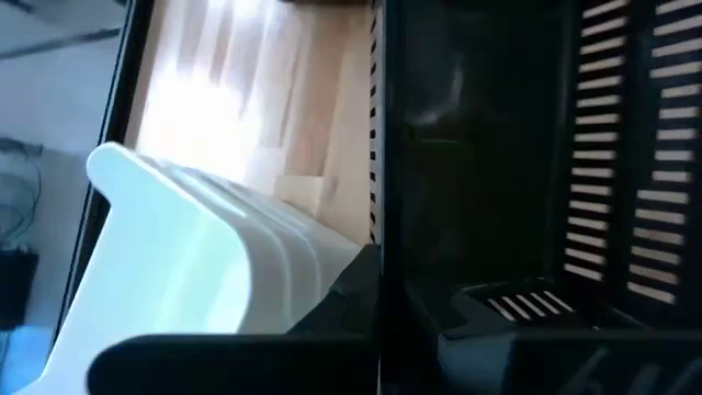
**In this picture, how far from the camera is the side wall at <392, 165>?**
around 0.091 meters

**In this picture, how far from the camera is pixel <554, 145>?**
around 0.184 meters

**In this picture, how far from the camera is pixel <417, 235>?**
around 0.168 meters

